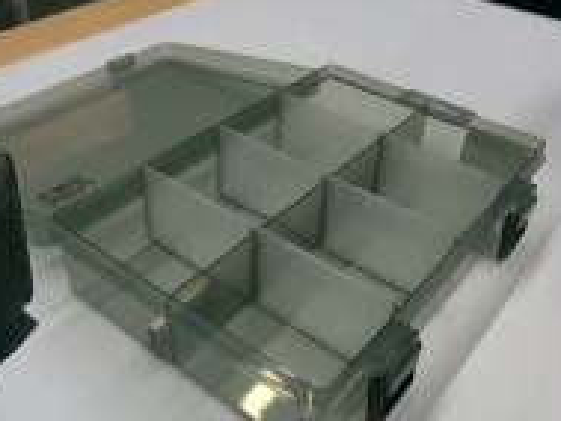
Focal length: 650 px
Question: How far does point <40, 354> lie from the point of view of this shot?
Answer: 24.8 cm

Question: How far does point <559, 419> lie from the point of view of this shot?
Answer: 23.5 cm

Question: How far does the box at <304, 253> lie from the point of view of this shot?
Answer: 23.9 cm

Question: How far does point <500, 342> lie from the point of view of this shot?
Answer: 26.5 cm

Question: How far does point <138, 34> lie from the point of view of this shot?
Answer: 50.8 cm

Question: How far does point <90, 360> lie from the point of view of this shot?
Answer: 24.7 cm

